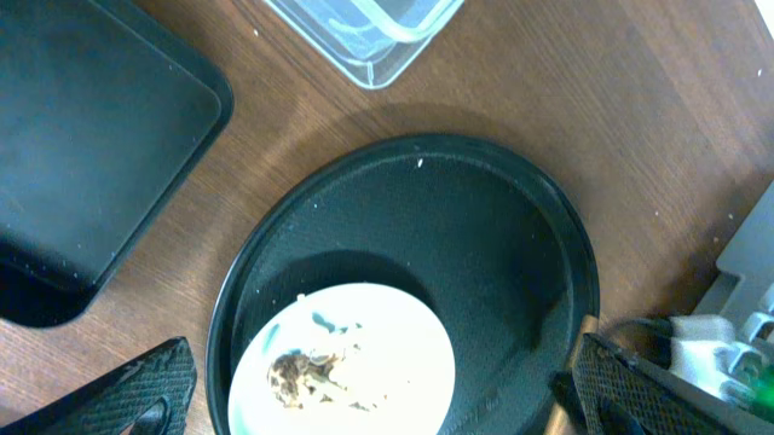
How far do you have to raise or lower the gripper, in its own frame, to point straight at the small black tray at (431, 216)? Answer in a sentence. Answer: It's 7.6cm down.
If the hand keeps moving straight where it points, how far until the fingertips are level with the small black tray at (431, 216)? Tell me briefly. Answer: 23.6cm from the fingertips.
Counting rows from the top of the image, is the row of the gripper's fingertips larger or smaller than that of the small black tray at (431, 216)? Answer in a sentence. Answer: The row number is larger for the gripper's fingertips.
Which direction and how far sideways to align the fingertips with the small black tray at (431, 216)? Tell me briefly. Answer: Something like 3.5cm to the right.
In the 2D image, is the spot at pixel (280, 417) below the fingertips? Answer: Yes.
